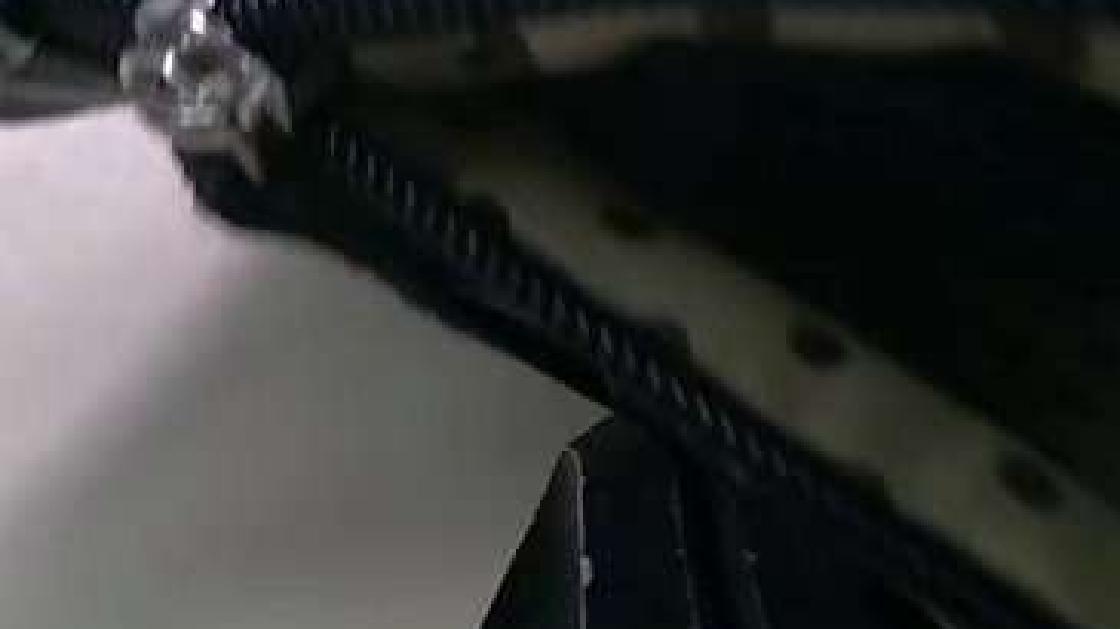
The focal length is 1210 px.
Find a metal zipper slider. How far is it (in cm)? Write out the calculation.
Location: (194, 65)
Opposite edges: (139, 10), (262, 159)
Size in the image = √((262 - 139)² + (159 - 10)²) = 193 px
True size ≈ 1.1 cm
Depth = focal length · true size / size in the image = 1210 · 1.1 / 193 = 6.9 cm
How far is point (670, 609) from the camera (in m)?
0.07
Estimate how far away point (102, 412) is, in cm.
13.5
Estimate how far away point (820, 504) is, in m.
0.06
